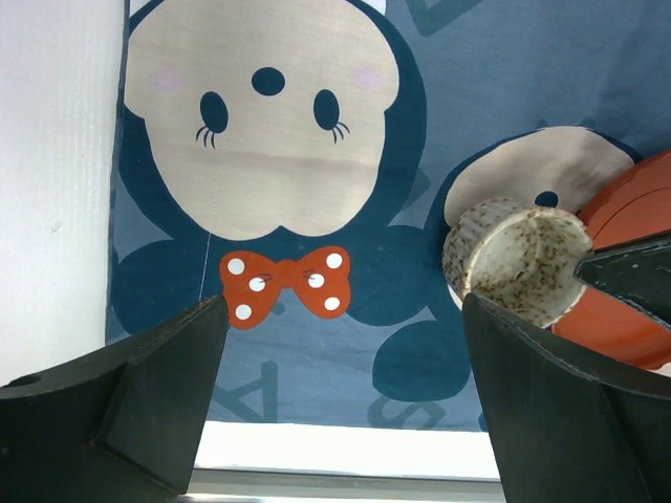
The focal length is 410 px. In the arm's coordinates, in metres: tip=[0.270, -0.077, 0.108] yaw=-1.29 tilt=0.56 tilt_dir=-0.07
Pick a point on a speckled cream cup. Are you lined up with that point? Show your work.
Speckled cream cup: pixel (514, 254)
Spot straight below the gripper: (311, 232)
Error right in the image ~ 0.115 m
Error up in the image ~ -0.014 m
Image right, in the arm's axes = (cos(yaw), sin(yaw)) = (cos(-1.29), sin(-1.29)) = (0.277, -0.961)
Image up, in the arm's axes = (-sin(yaw), cos(yaw)) = (0.961, 0.277)
Move = error right * image right + error up * image up = 0.115 * (0.277, -0.961) + (-0.014) * (0.961, 0.277) = (0.018, -0.114) m
Goal = tip + move = (0.270, -0.077) + (0.018, -0.114) = (0.288, -0.191) m
Distance to move = sqrt(0.018**2 + (-0.114)**2) = 0.115 m
Lined up (within 0.02 m)? 0.115 >= 0.02, so no
